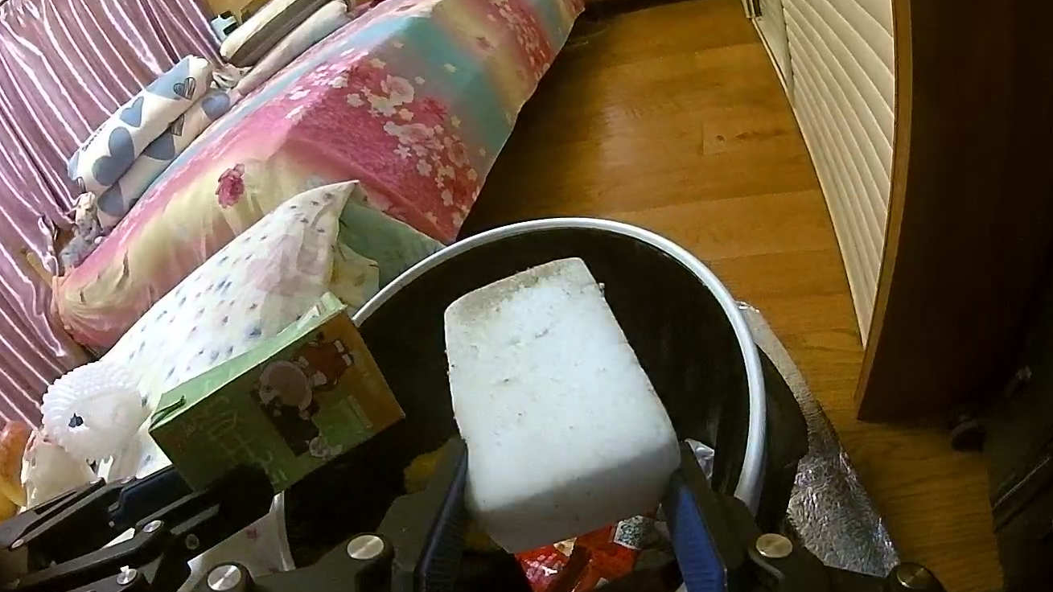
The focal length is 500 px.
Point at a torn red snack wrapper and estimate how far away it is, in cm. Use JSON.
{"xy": [569, 569], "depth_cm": 19.8}
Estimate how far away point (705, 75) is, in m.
1.210
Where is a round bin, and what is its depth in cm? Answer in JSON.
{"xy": [684, 326], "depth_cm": 20.0}
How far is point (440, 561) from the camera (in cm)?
7.9
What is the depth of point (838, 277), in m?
0.686
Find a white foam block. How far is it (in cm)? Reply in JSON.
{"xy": [564, 425], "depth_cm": 10.8}
